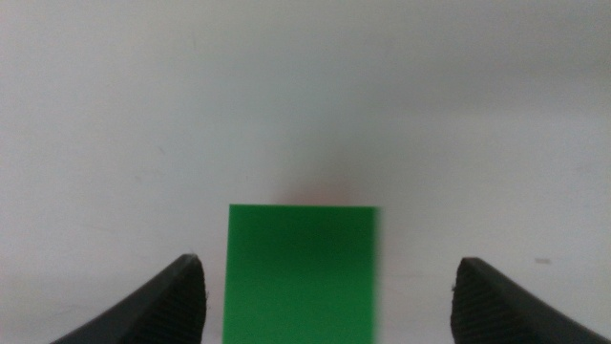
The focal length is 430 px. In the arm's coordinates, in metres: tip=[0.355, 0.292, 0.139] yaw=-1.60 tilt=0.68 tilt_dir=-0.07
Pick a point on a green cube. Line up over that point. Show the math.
Green cube: at (301, 272)
Spot straight below the gripper: (321, 295)
Offset right in the picture ~ -0.007 m
Offset up in the picture ~ 0.008 m
Picture right, in the arm's axes = (cos(yaw), sin(yaw)) = (cos(-1.60), sin(-1.60)) = (-0.029, -1.000)
Picture up, in the arm's axes = (-sin(yaw), cos(yaw)) = (1.000, -0.029)
Move = offset right * picture right + offset up * picture up = -0.007 * (-0.029, -1.000) + 0.008 * (1.000, -0.029) = (0.008, 0.007) m
New position = tip + move = (0.355, 0.292) + (0.008, 0.007) = (0.363, 0.299) m
Distance to move = sqrt(0.008**2 + 0.007**2) = 0.011 m
Lined up to begin with (within 0.02 m)? 0.011 < 0.02, so yes
